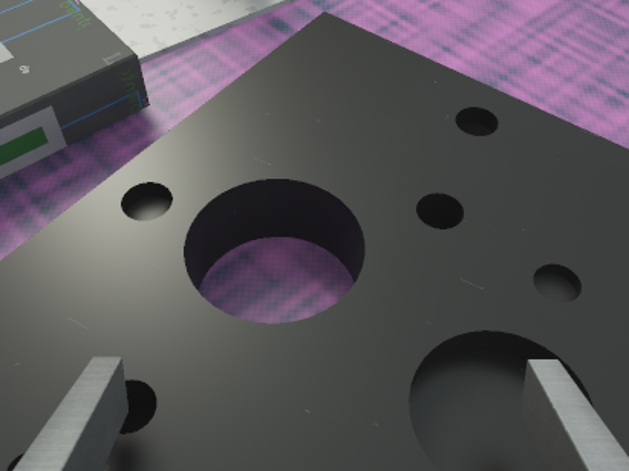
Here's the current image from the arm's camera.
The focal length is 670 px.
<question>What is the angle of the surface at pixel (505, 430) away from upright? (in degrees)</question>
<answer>approximately 90°</answer>
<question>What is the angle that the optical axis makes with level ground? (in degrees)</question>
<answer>approximately 52°</answer>
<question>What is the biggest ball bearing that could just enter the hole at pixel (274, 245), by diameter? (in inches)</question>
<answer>approximately 2 in</answer>
